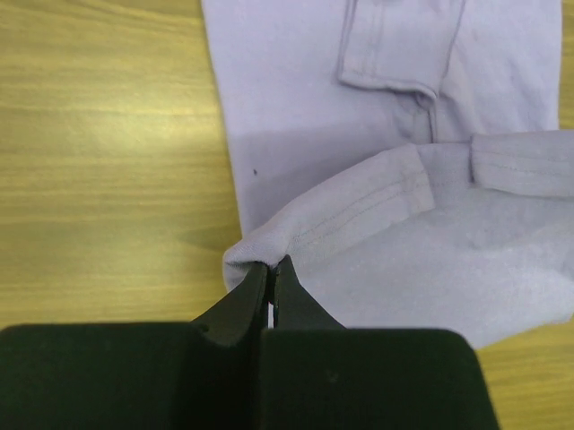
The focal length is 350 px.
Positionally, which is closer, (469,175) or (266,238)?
(266,238)

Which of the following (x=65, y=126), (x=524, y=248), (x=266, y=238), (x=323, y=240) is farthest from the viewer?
(x=524, y=248)

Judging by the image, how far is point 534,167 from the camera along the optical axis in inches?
7.58

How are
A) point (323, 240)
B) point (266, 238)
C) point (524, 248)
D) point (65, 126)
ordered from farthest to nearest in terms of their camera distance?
point (524, 248) → point (65, 126) → point (323, 240) → point (266, 238)

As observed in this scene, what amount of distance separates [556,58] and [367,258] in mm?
197

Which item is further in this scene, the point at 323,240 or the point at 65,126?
the point at 65,126

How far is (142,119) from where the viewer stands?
0.214 m

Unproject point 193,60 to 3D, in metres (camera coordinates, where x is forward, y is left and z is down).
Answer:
(0.211, 0.058, -0.096)

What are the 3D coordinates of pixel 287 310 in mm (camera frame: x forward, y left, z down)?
(87, 0, 23)

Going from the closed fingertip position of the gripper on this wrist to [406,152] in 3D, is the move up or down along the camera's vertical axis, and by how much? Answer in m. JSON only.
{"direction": "up", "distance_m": 0.056}

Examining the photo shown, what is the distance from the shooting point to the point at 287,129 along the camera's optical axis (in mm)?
226

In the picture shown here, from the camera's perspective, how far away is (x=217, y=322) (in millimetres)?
79

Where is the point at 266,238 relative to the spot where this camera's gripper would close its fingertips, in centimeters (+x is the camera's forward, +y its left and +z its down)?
(0.2, 0.3, -1.0)

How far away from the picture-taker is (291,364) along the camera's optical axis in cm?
3.1

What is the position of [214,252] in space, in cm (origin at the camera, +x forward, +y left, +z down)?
(23.8, 5.1, 2.2)

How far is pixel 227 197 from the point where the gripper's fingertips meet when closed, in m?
0.096

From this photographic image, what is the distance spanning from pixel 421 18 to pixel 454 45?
30 millimetres

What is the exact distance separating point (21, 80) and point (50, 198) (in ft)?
0.227

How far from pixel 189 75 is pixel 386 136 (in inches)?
5.15

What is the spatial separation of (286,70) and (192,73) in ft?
0.190

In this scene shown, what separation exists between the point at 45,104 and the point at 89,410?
23.2 centimetres

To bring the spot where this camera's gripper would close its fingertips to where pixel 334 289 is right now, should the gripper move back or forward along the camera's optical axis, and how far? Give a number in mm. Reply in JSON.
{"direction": "forward", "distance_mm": 83}

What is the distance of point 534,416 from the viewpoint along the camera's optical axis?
1.034 feet

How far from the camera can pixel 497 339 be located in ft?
0.903

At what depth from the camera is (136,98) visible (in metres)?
0.211

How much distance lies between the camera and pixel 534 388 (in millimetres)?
309
